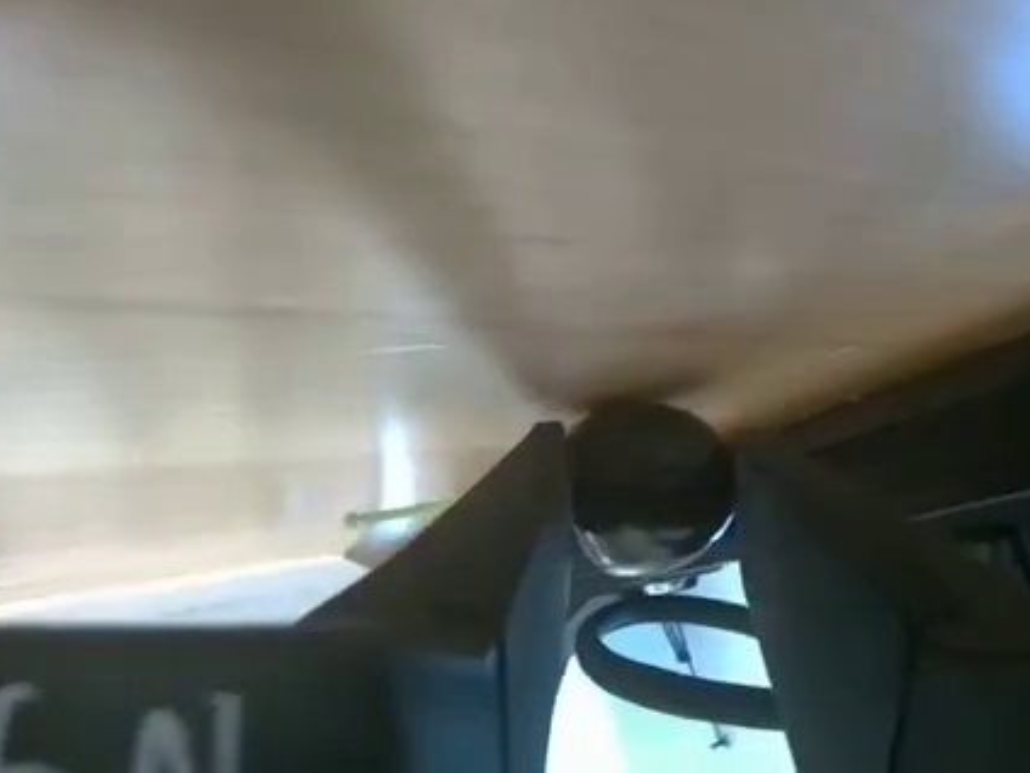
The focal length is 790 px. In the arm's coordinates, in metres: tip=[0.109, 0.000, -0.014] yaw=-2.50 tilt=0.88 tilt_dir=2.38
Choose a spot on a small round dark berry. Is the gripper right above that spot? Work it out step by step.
Small round dark berry: pixel (649, 489)
Where the gripper would land: (666, 470)
Offset right in the picture: about -0.003 m
Offset up in the picture: about 0.002 m
Picture right, in the arm's axes = (cos(yaw), sin(yaw)) = (cos(-2.50), sin(-2.50)) = (-0.801, -0.598)
Picture up, in the arm's axes = (-sin(yaw), cos(yaw)) = (0.598, -0.801)
Move = offset right * picture right + offset up * picture up = -0.003 * (-0.801, -0.598) + 0.002 * (0.598, -0.801) = (0.004, 0.000) m
Goal = tip + move = (0.109, 0.000) + (0.004, 0.000) = (0.113, 0.000) m
Distance to move = sqrt(0.004^2 + 0.000^2) = 0.004 m
Lined up (within 0.02 m)? 0.004 < 0.02, so yes
